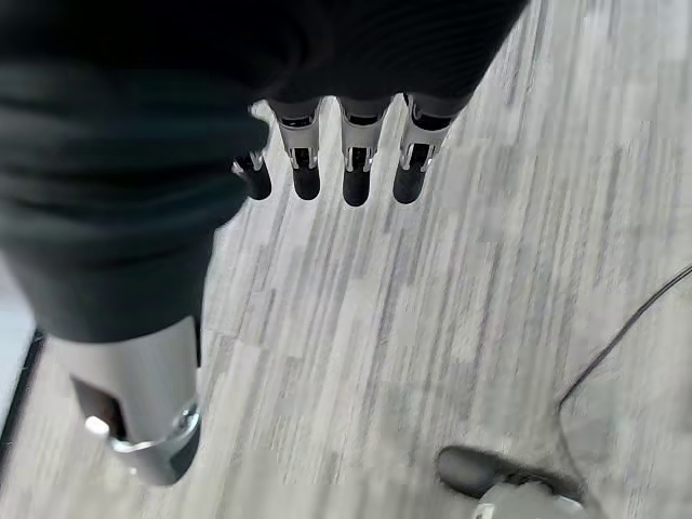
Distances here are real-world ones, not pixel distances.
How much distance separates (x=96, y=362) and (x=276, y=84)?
0.06m

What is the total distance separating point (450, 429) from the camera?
1.806ft

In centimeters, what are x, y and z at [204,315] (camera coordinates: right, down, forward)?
(-29.0, 9.1, 79.4)

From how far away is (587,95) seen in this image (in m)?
0.56

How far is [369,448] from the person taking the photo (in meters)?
0.59

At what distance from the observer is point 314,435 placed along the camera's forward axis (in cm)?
63.7

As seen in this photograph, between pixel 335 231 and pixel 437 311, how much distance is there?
24.6 cm

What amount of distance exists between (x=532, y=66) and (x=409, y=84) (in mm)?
692

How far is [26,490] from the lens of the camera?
0.99 metres

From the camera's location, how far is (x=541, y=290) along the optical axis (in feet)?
1.75

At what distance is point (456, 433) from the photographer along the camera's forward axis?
54.7 cm

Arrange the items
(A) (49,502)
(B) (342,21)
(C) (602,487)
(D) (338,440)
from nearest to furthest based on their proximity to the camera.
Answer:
1. (B) (342,21)
2. (C) (602,487)
3. (D) (338,440)
4. (A) (49,502)

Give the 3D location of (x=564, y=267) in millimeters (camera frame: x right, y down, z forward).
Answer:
(362, -13, 527)

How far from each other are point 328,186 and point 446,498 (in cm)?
58.7

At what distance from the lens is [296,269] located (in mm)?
703

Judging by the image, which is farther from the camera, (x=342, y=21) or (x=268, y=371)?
(x=268, y=371)

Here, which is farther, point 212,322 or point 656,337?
point 212,322

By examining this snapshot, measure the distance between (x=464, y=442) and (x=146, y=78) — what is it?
621 millimetres

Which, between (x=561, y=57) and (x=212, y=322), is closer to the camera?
(x=561, y=57)

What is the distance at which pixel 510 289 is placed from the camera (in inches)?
21.64

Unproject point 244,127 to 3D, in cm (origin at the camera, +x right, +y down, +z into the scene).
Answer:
(-1.6, -2.9, 6.6)

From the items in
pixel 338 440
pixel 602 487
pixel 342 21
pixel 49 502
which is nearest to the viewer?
pixel 342 21

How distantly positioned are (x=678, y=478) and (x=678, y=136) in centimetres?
47.9
